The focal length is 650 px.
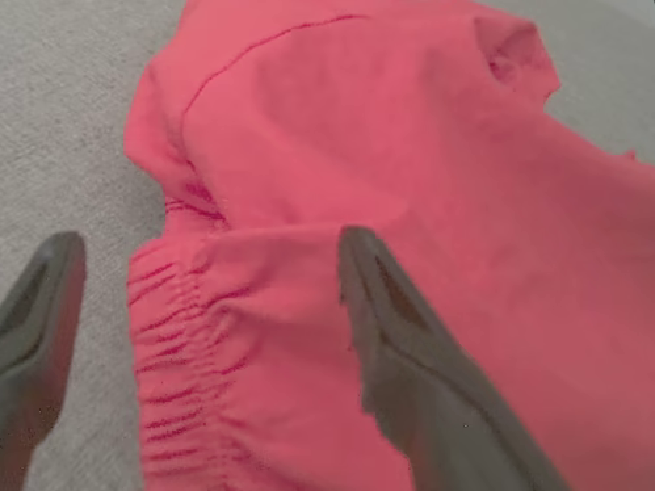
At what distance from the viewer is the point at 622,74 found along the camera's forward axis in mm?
451

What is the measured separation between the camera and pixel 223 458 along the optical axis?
12.8cm

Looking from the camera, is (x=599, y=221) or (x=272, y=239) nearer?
(x=272, y=239)

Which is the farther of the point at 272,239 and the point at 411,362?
the point at 272,239

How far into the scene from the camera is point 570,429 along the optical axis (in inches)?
6.42

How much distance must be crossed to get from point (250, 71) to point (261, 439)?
94 millimetres

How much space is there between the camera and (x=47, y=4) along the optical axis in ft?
0.954

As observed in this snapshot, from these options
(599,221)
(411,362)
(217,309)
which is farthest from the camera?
(599,221)

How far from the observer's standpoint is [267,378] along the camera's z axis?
0.428 feet

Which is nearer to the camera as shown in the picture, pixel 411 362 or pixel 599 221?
pixel 411 362

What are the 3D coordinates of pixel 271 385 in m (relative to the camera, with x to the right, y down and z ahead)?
(-0.012, 0.027, 0.130)

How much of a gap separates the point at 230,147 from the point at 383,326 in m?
0.084

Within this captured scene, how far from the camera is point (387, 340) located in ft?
0.275

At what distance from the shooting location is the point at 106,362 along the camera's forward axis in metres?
0.175

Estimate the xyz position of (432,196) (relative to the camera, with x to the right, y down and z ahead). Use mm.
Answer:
(27, -14, 181)

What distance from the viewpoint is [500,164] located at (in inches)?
7.98

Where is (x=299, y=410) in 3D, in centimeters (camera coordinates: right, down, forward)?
(-0.6, 3.1, 12.9)

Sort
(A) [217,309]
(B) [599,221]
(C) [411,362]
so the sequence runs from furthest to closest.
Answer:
1. (B) [599,221]
2. (A) [217,309]
3. (C) [411,362]

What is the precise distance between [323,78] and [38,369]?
122mm

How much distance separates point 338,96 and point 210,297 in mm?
75

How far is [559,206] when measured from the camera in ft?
0.707

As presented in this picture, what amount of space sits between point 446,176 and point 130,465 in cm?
11.2

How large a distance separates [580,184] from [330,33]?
0.090 metres
